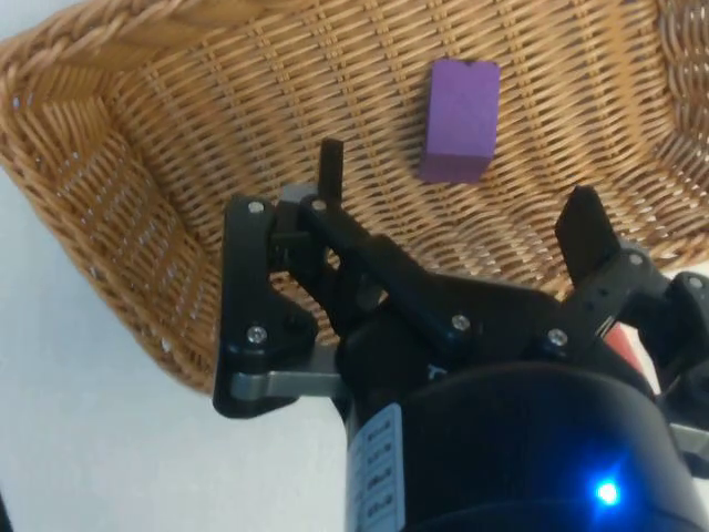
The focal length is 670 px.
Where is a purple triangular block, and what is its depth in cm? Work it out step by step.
Position in the image: (460, 119)
Edge pixels: (454, 182), (468, 61)
Apparent span = √((468 - 454)² + (182 - 61)²) = 122 px
True span ≈ 5.6 cm
Distance from the camera = focal length × true span / apparent span = 670 × 5.6 / 122 = 30.8 cm
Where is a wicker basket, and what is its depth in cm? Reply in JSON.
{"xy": [133, 211], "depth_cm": 31.9}
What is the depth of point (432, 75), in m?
0.293
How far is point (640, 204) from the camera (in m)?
0.323
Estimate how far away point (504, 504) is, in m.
0.099
